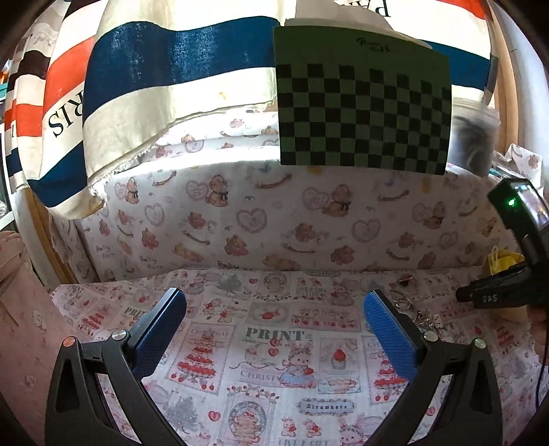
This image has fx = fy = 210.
Pixel (x=390, y=150) vs pixel (x=395, y=382): how much deeper into the scene is the first (centimeters)?
4.0 cm
How far would I have to move to get from pixel (x=112, y=208) to pixel (x=170, y=231) in a straight line (centimeters)?
11.7 cm
Which is further into the scene, pixel (x=163, y=372) or pixel (x=170, y=231)?
pixel (x=170, y=231)
Report the depth value at pixel (x=112, y=208). (in centimeters)
25.6 cm
How much is the distance from pixel (x=163, y=372) to pixel (x=390, y=150) (centimeters)?
28.9 cm
